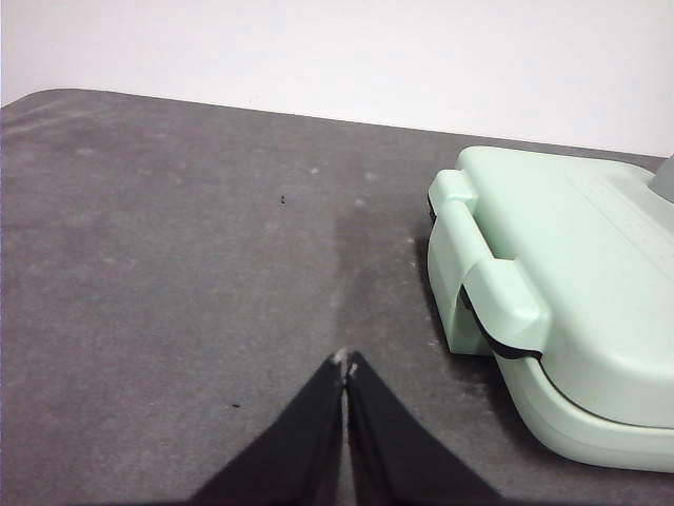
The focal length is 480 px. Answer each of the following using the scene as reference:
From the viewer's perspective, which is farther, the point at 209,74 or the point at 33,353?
the point at 209,74

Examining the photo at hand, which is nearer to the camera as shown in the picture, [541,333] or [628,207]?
[541,333]

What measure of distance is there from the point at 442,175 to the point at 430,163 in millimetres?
242

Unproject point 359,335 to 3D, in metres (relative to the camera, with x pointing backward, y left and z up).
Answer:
(-0.308, -0.010, -0.053)

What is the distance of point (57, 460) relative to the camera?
0.213 m

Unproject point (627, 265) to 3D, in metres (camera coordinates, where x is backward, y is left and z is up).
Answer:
(-0.250, -0.147, -0.006)

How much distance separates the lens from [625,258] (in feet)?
0.838

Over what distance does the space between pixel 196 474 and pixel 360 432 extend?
0.155 m

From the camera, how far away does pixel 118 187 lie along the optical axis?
1.419 feet

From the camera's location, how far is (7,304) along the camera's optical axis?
29.1 centimetres

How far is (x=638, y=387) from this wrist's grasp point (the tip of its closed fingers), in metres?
0.135

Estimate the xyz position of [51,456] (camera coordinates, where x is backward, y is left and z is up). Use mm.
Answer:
(-214, 131, -91)

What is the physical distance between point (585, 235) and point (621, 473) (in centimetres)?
12.6

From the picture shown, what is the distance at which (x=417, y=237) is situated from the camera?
426mm

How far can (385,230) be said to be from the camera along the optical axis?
0.430 metres

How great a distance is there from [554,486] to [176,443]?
184 millimetres

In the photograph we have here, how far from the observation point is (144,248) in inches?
14.12

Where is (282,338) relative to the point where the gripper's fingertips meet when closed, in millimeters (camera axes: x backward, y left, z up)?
(-173, 39, -23)

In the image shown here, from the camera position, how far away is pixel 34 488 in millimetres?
201

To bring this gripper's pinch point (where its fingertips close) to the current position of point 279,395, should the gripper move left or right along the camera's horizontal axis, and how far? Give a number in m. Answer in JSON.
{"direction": "left", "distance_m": 0.036}

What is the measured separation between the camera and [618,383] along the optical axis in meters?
0.191

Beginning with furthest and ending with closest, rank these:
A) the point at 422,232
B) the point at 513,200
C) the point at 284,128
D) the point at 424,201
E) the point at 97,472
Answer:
the point at 284,128 → the point at 424,201 → the point at 422,232 → the point at 513,200 → the point at 97,472

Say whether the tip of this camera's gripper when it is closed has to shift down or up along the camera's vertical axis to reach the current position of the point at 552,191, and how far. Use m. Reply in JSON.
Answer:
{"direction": "up", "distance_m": 0.072}

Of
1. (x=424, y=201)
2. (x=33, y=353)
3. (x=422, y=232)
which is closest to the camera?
(x=33, y=353)

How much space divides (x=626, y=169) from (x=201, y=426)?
1.194ft

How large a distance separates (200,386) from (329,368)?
17.1 cm

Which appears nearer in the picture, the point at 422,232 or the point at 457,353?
the point at 457,353
